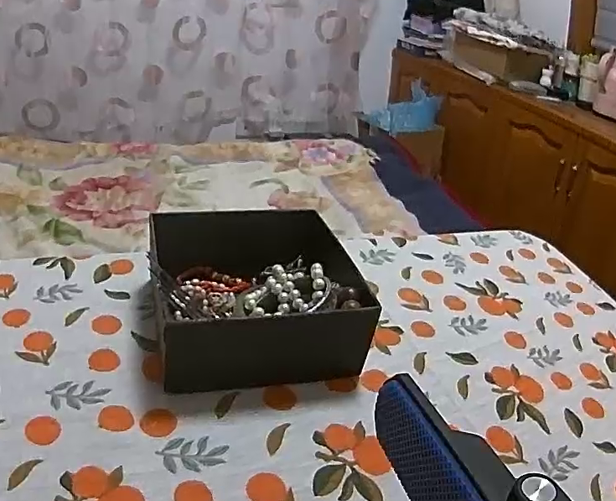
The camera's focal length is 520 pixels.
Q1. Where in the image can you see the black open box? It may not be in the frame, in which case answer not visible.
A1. (268, 339)

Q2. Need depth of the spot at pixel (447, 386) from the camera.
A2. 33.4 cm

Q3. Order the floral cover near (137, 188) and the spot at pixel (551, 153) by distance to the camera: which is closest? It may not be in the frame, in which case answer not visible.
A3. The floral cover near (137, 188)

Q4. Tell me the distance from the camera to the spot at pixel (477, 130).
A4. 188.0 cm

